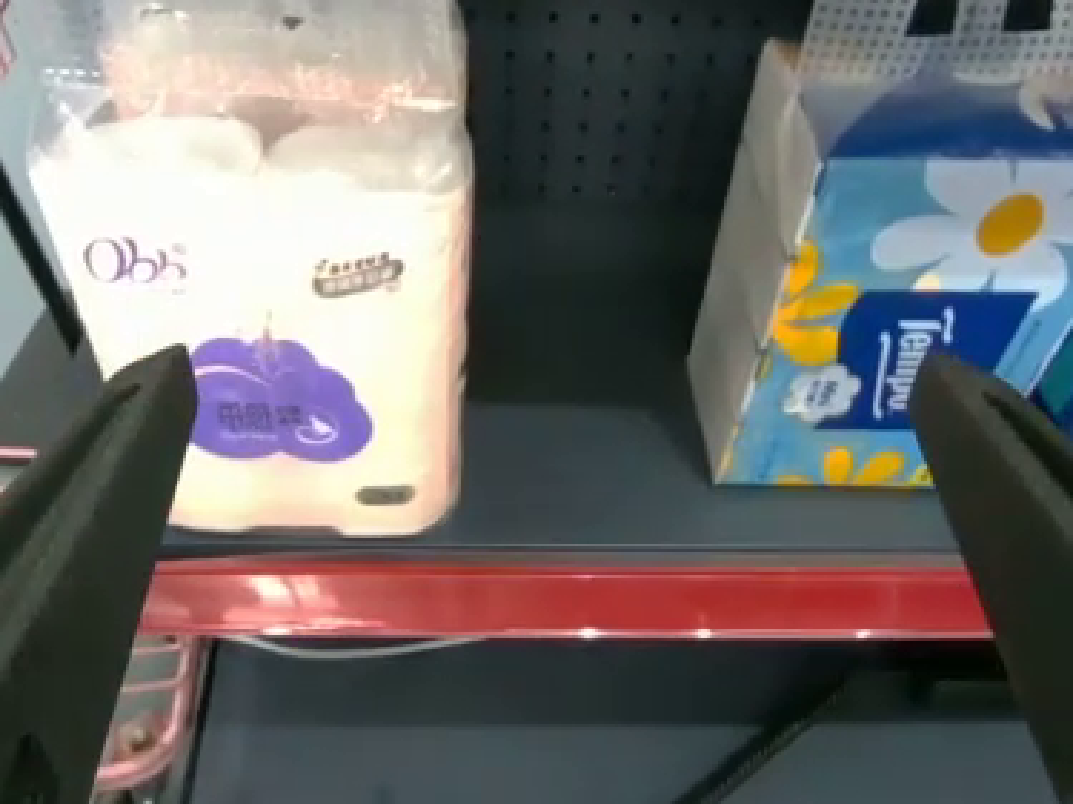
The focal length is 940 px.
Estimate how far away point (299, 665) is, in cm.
83.9
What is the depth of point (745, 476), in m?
0.477
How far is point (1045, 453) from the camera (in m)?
0.108
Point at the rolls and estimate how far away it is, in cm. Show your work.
Location: (253, 238)
Endpoints: (44, 218), (470, 233)
Size in pixels = √((470 − 44)² + (233 − 218)²) = 426 px
Real size ≈ 15.6 cm
Distance from the camera = focal length × real size / size in pixels = 940 × 15.6 / 426 = 34.4 cm
